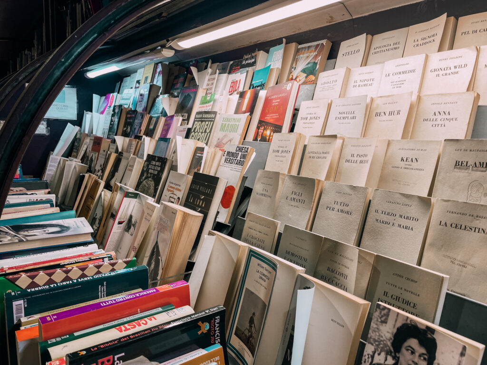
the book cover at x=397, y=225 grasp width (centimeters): 10.1
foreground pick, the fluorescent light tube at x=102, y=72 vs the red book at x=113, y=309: red book
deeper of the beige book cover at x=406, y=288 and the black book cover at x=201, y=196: black book cover
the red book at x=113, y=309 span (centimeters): 21.4
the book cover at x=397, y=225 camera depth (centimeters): 59.2
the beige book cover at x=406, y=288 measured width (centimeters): 10.5
